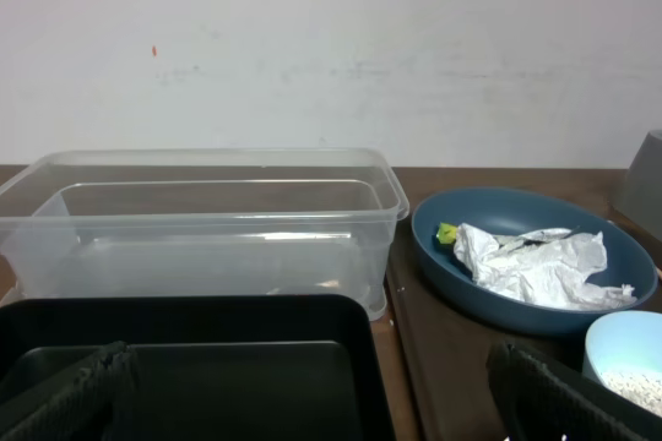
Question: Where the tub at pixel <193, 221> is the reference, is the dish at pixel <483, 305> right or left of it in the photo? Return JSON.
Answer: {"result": "right"}

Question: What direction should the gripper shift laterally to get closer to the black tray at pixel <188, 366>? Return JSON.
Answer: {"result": "left"}

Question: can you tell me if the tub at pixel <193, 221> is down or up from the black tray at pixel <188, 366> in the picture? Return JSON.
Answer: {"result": "up"}

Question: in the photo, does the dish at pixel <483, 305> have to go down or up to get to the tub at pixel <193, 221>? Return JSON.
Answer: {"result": "up"}

